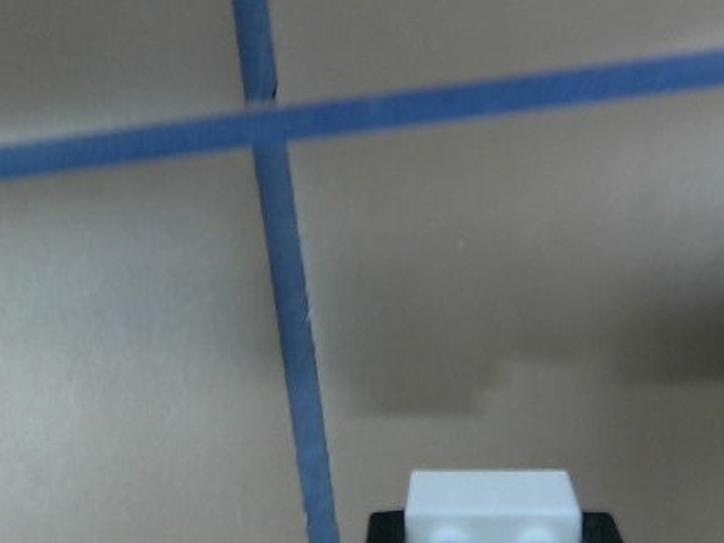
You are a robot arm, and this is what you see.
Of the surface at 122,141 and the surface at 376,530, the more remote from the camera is the surface at 122,141.
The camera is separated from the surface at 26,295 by 0.25 metres.
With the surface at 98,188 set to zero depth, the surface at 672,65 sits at -0.03 metres.
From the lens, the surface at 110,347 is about 0.25 metres away.
